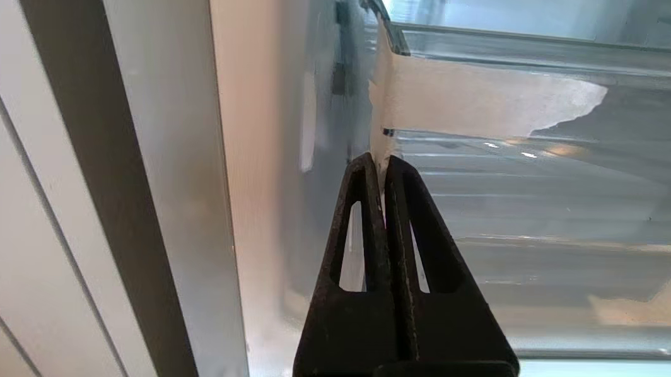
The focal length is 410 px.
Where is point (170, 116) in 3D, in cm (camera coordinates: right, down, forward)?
(-5.6, -2.5, 13.9)

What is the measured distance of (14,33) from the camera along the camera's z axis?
0.14 m

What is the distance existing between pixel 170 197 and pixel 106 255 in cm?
8.2

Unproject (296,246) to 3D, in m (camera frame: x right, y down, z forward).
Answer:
(-0.018, 0.028, 0.192)

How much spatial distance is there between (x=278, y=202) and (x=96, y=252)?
0.11m

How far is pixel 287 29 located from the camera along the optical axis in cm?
13.4

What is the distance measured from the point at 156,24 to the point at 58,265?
16.0 cm

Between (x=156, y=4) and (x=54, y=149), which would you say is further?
(x=54, y=149)

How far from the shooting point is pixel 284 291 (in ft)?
0.67

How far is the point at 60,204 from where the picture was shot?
0.19 m

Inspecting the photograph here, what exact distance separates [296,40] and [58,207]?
14.2 centimetres

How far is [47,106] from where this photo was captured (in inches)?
6.38

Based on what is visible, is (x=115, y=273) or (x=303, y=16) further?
(x=115, y=273)

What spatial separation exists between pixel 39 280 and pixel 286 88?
7.19 inches

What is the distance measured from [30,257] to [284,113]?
163 mm

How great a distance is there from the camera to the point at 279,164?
0.16m

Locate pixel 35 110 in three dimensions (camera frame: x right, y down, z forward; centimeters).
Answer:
(-11.9, -3.1, 16.2)

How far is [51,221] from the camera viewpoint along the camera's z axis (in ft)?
0.65

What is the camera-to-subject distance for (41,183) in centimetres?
18.3

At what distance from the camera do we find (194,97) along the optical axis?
5.33 inches
